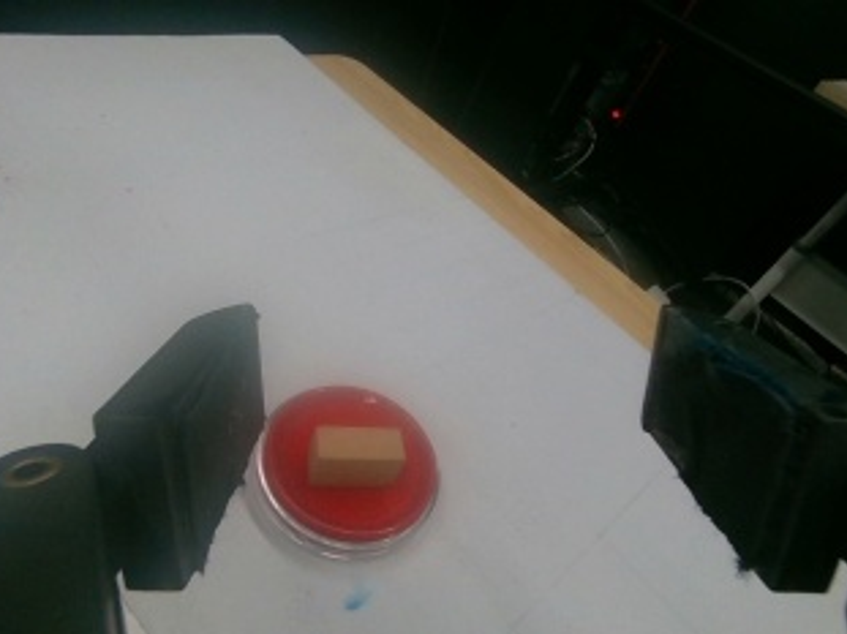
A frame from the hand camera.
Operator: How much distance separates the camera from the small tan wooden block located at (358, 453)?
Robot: 23.0 cm.
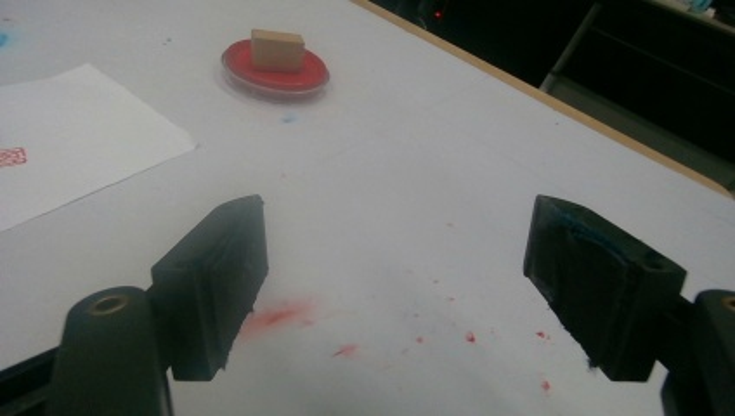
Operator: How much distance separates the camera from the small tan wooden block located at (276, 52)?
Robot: 26.6 cm.
